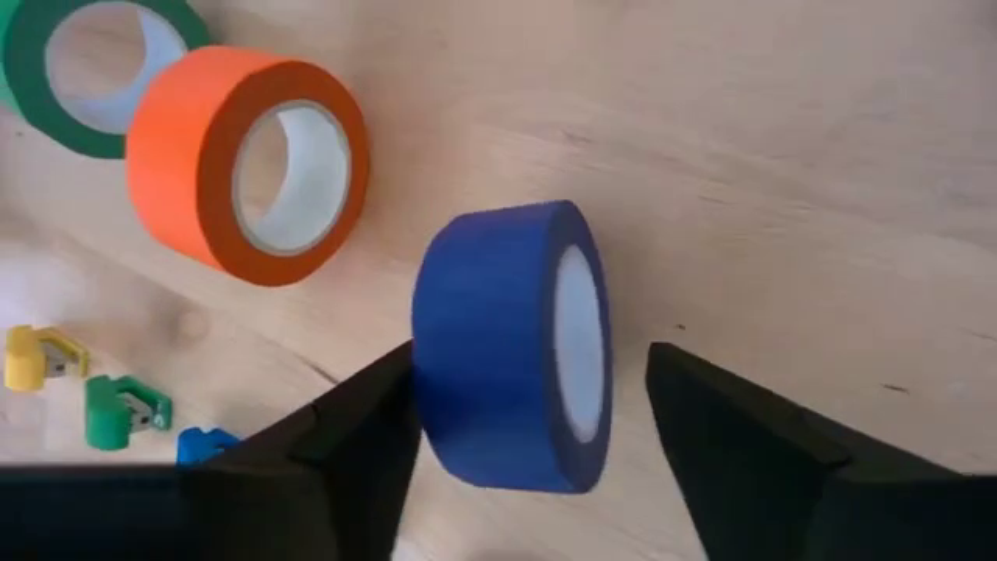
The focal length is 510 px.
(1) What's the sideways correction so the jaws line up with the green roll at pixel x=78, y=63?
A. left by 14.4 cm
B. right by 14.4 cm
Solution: A
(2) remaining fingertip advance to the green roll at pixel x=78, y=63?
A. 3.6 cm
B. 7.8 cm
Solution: B
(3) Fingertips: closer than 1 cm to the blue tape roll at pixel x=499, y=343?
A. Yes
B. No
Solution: B
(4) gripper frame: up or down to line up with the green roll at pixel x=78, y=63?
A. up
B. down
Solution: A
